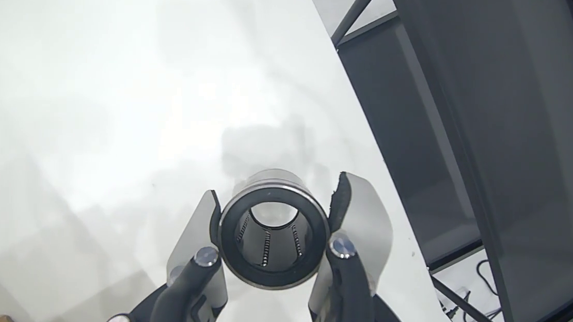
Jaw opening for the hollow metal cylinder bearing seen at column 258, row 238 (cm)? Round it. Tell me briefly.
Something like 5 cm.

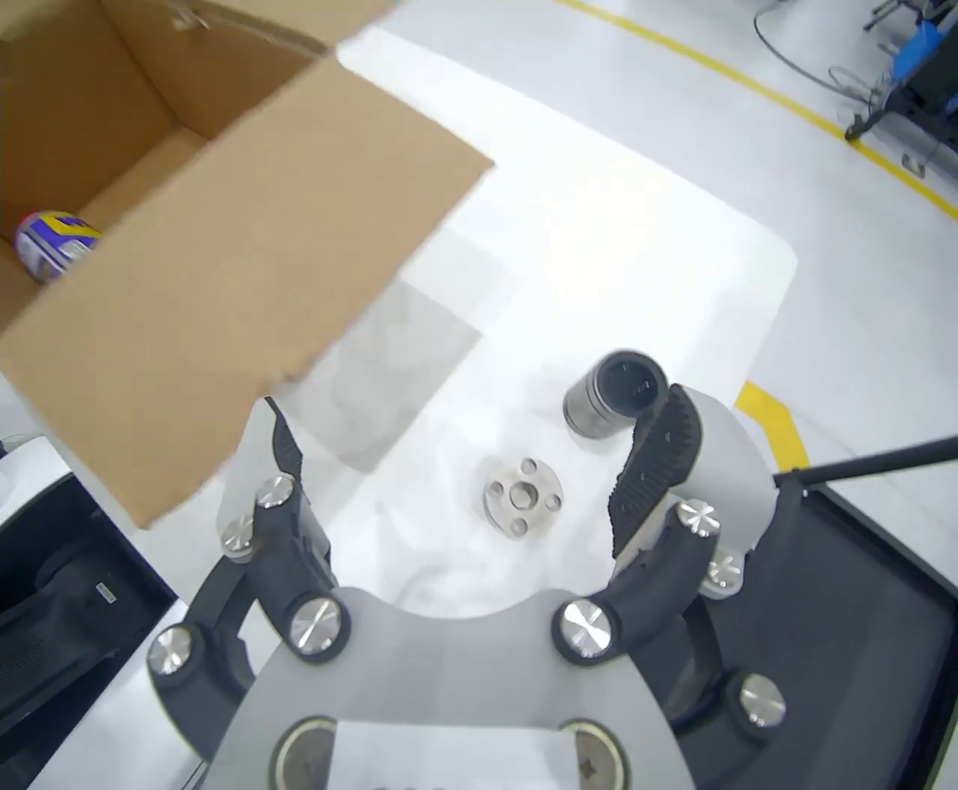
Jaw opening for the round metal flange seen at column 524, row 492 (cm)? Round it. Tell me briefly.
Something like 6 cm.

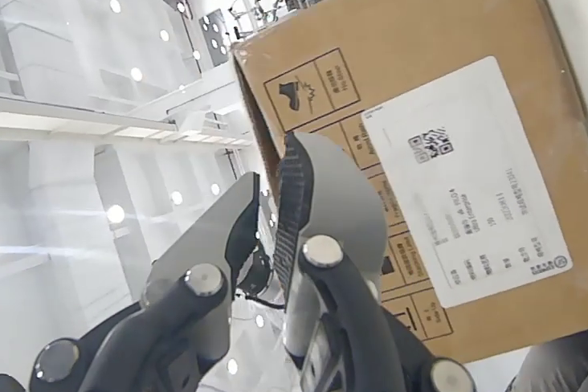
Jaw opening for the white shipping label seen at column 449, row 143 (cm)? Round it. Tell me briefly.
Something like 8 cm.

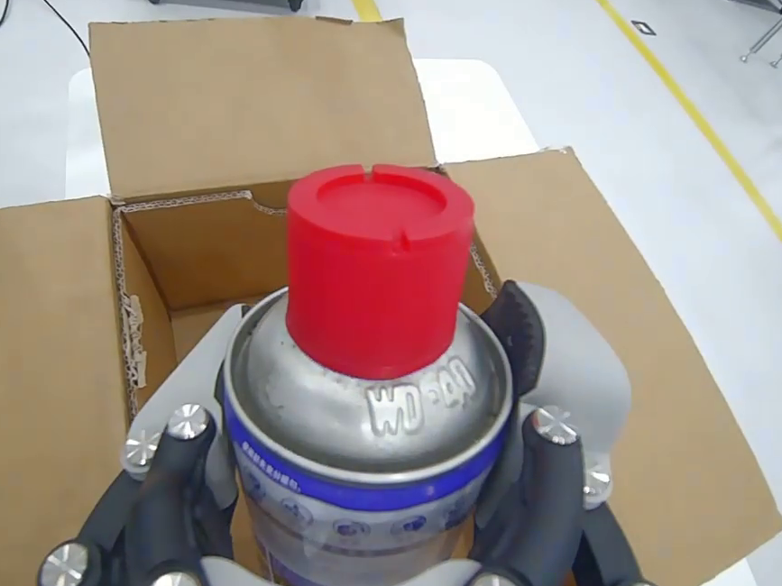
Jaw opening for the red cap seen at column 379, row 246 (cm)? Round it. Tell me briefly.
Something like 3 cm.

